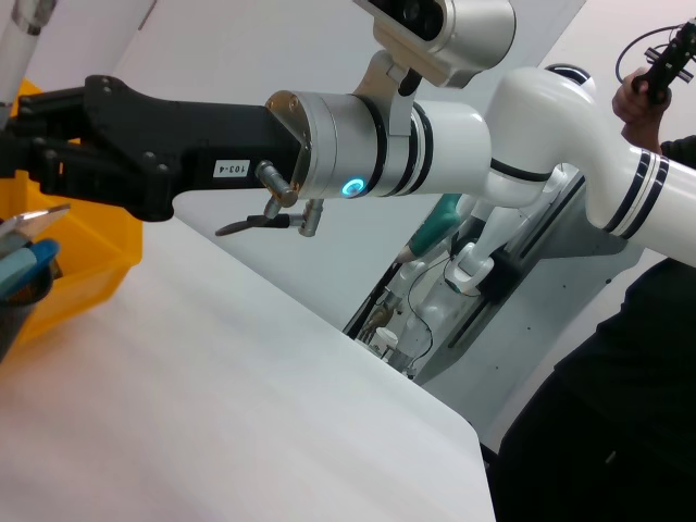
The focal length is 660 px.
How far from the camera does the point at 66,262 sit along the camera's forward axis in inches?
18.50

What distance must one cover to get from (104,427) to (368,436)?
268mm

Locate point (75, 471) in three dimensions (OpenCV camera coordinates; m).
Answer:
(-0.141, 0.111, 0.356)

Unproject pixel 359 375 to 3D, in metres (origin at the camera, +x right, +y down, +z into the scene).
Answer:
(0.021, 0.122, 0.716)

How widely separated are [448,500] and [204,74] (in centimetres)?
53.0

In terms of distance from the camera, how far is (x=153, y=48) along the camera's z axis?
0.769 m

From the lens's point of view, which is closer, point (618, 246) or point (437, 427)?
point (437, 427)

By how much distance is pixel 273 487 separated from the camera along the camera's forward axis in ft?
1.473

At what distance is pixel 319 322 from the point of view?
30.68 inches

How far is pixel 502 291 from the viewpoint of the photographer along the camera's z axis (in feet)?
6.417

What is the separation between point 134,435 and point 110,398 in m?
0.033

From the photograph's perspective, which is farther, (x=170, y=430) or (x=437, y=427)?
(x=437, y=427)

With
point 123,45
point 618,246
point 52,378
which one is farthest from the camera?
point 618,246

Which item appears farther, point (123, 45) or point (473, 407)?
point (473, 407)

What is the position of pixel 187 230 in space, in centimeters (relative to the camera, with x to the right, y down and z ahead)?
(-18.1, -4.0, 78.7)

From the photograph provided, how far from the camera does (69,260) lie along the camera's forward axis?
46.9 centimetres

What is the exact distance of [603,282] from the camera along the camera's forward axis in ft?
6.358

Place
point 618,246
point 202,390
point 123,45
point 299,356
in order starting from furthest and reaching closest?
1. point 618,246
2. point 123,45
3. point 299,356
4. point 202,390

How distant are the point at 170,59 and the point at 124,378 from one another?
44.9 cm

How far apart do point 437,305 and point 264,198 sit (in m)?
1.145

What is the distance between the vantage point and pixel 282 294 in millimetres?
790

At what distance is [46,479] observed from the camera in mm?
339

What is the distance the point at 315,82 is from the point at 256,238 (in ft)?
0.656
